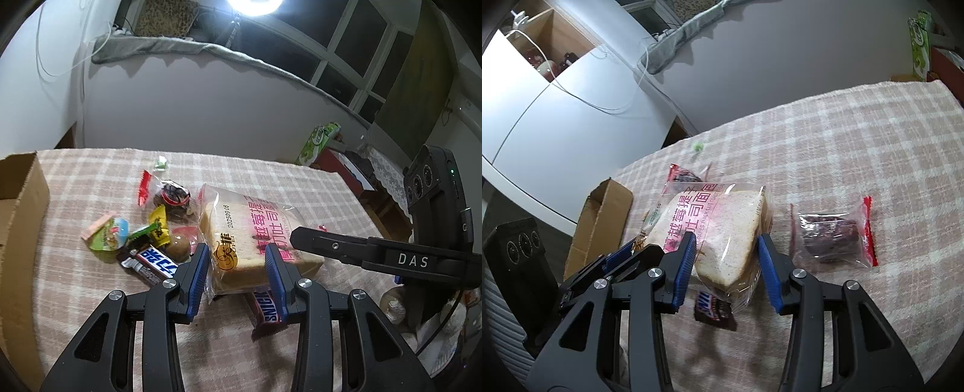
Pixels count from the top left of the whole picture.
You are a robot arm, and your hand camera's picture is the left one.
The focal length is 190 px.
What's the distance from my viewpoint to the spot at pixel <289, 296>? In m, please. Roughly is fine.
0.07 m.
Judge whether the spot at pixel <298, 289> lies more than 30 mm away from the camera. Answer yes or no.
Yes.
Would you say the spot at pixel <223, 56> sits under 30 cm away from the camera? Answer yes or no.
No.
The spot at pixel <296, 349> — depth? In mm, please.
137 mm.
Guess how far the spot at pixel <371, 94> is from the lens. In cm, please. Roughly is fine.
145 cm.
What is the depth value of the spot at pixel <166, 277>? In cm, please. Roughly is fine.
14 cm.
